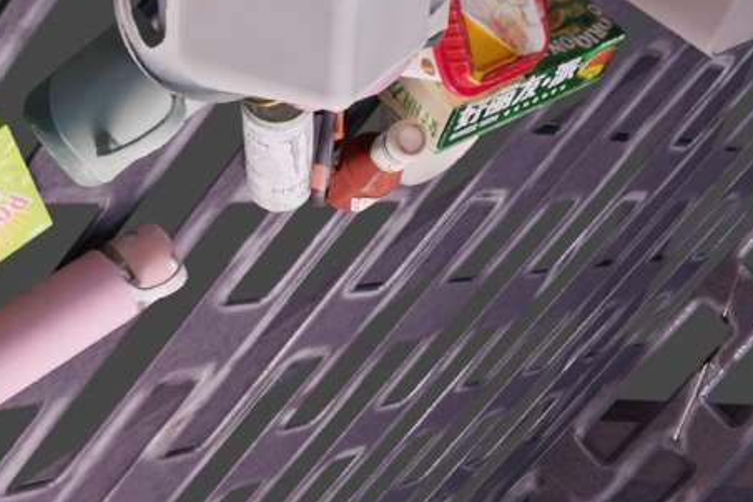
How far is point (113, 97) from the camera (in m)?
0.98
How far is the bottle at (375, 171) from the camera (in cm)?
134.7
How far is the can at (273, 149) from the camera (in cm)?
127.6
